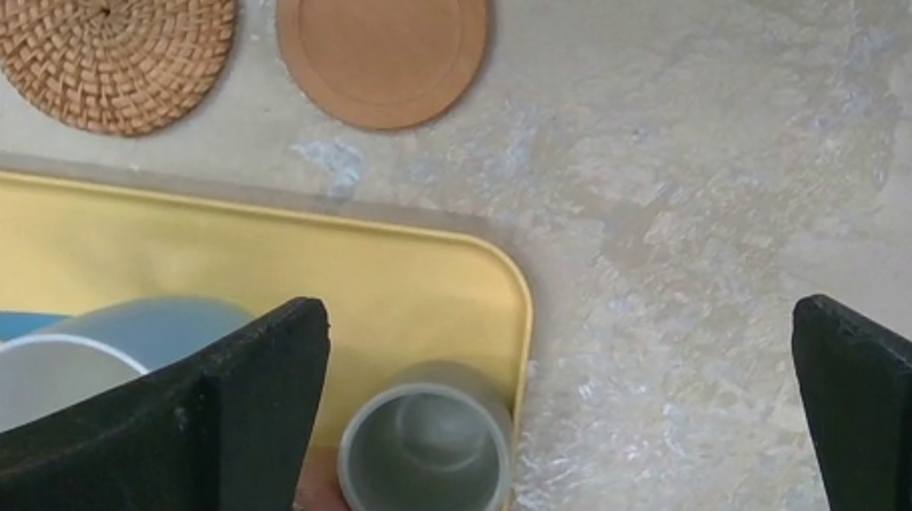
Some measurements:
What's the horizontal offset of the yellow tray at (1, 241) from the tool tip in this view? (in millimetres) left: 248 millimetres
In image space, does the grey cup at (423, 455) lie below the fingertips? yes
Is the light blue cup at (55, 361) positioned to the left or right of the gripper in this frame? left
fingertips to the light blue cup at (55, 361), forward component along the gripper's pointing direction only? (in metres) about 0.045 metres
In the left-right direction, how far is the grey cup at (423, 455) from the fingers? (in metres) left: 0.061 metres
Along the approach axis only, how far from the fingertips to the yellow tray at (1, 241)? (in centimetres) about 12.9 centimetres
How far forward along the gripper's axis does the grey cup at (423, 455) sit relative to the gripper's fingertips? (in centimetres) about 5.8 centimetres
